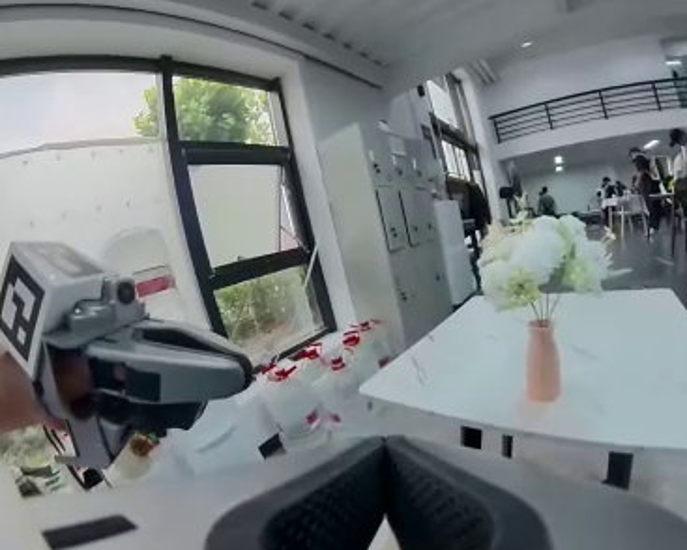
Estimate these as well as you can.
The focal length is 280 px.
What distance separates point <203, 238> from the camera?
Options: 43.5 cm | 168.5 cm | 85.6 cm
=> 168.5 cm
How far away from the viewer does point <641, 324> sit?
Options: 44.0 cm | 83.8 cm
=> 44.0 cm
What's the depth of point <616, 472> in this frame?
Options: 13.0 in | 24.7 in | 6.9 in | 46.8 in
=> 13.0 in
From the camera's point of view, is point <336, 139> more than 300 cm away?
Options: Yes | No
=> No
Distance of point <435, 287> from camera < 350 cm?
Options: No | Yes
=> Yes
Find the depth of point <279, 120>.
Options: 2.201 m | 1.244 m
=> 2.201 m
